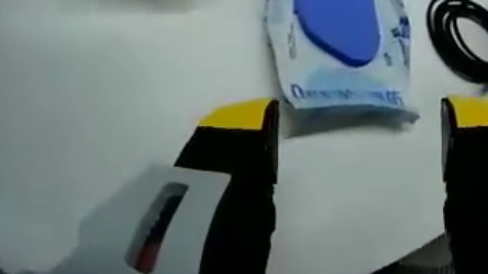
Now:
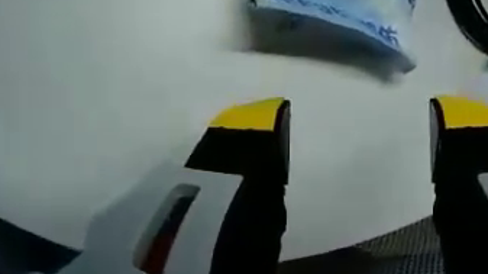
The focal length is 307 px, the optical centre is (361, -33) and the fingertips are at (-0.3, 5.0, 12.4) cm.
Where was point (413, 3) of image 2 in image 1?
[408, 64]
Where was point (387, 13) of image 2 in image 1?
[389, 80]
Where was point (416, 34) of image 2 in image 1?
[414, 86]
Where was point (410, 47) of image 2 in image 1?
[412, 101]
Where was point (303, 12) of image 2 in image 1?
[328, 103]
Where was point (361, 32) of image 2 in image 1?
[373, 105]
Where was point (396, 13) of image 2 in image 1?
[396, 77]
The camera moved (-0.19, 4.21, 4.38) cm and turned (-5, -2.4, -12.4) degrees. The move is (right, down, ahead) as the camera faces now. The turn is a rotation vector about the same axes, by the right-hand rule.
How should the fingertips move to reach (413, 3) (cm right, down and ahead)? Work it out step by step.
Same point in image 1: (408, 64)
Lens distortion: too large to triangulate
Depth by eye ≈ 21.0 cm
Right of the camera = (x − centre x) × depth / focal length = (413 − 361) × 21.0 / 307 = 3.6 cm
Down from the camera = (y − centre y) × depth / focal length = (3 − (-33)) × 21.0 / 307 = 2.5 cm
From the fingertips = (right, down, depth) − fingertips = (3.6, 2.5, 21.0) − (-0.3, 5.0, 12.4) = (3.9, -2.5, 8.6) cm
Between the fingers? no
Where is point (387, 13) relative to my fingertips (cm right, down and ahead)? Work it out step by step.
Same point in image 1: (389, 80)
Lens distortion: too large to triangulate
Depth by eye ≈ 19.0 cm
Right of the camera = (x − centre x) × depth / focal length = (387 − 361) × 19.0 / 307 = 1.6 cm
Down from the camera = (y − centre y) × depth / focal length = (13 − (-33)) × 19.0 / 307 = 2.8 cm
From the fingertips = (right, down, depth) − fingertips = (1.6, 2.8, 19.0) − (-0.3, 5.0, 12.4) = (1.9, -2.2, 6.6) cm
Between the fingers? no
